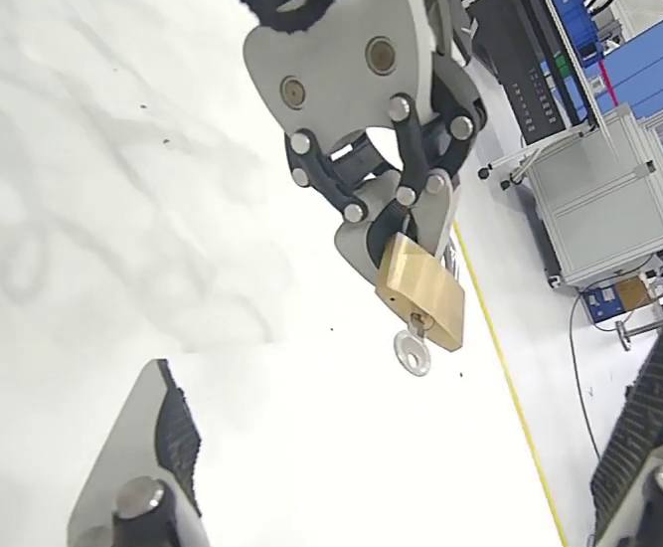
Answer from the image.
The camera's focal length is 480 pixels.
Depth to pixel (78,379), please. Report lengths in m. 0.223 meters
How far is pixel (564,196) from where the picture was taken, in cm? 314.9 centimeters
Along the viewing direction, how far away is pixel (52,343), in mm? 223 millimeters
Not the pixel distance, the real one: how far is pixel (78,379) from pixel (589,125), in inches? 125.3 inches
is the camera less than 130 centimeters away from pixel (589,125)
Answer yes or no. no
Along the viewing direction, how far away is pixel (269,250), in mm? 339 millimeters
